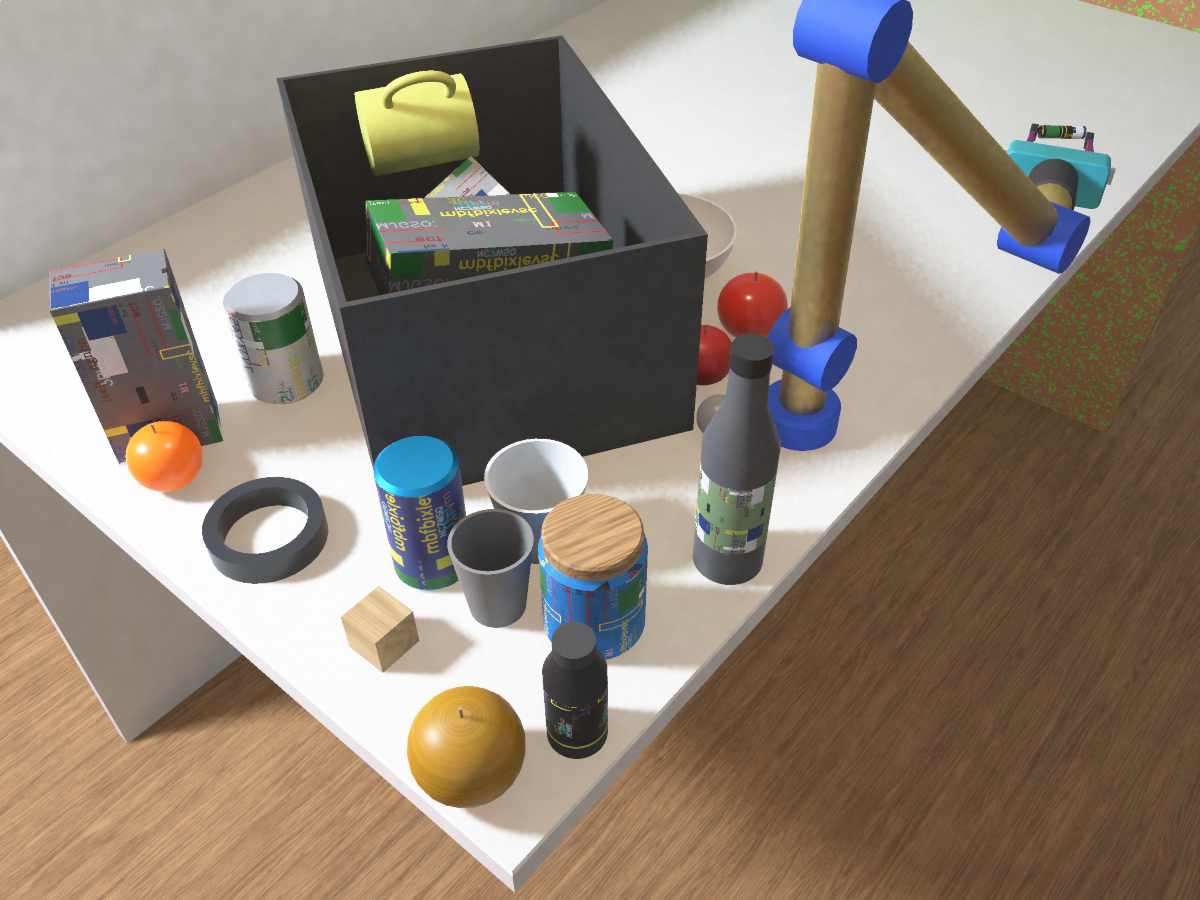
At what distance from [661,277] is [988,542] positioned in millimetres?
1279

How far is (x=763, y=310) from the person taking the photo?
1088 mm

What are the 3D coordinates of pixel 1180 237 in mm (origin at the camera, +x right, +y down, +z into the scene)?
(988, -362, 1848)

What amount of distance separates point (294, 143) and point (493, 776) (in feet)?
1.983

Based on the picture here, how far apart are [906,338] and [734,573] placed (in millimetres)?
387

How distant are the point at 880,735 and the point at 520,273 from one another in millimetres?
1128

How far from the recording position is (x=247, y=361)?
103.4 cm

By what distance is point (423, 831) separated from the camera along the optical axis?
157.5cm

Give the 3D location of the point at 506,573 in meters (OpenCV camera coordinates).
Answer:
(-0.070, 0.093, 0.818)

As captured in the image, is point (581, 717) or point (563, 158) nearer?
point (581, 717)

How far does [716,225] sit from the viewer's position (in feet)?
4.024

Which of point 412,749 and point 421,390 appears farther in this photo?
point 421,390

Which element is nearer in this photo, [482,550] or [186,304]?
[482,550]

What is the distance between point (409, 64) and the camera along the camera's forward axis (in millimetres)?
1117

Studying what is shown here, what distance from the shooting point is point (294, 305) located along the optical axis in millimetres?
1008

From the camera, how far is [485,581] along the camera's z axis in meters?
0.821

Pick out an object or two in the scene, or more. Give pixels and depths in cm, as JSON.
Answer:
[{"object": "box", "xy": [134, 347], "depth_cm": 93.3}, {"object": "can", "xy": [420, 508], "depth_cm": 82.9}]

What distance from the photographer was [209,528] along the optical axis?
923 mm
